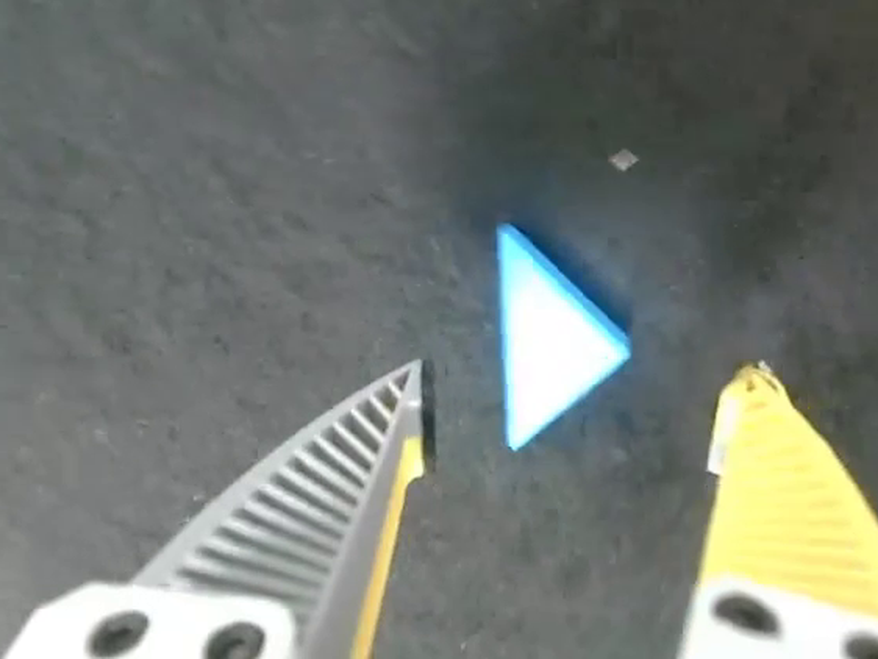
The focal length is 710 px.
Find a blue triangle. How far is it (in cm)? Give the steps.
Position in the image: (549, 339)
Edge pixels: (501, 336), (626, 330)
Size in pixels = sqrt((626 - 501)**2 + (336 - 330)**2) = 125 px
True size ~ 2.6 cm
Depth = focal length * true size / size in pixels = 710 * 2.6 / 125 = 14.8 cm
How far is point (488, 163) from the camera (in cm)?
14.0
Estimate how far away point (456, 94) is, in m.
0.137
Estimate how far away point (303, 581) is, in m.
0.080
